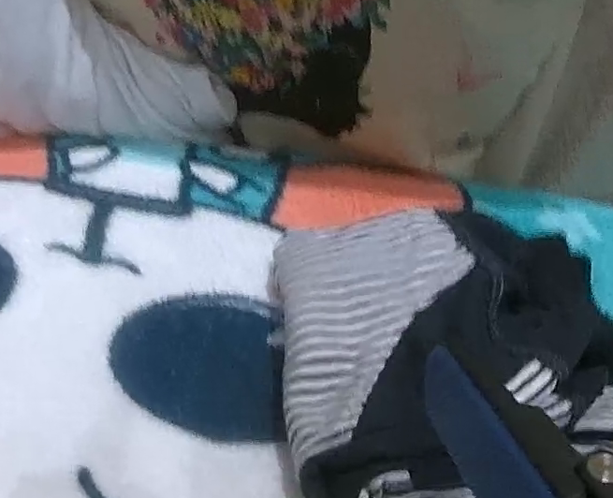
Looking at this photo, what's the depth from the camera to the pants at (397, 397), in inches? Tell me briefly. 8.1 inches.
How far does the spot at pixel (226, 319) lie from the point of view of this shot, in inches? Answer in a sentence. I'd estimate 11.0 inches.
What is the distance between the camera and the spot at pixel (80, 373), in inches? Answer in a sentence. Its depth is about 9.2 inches.
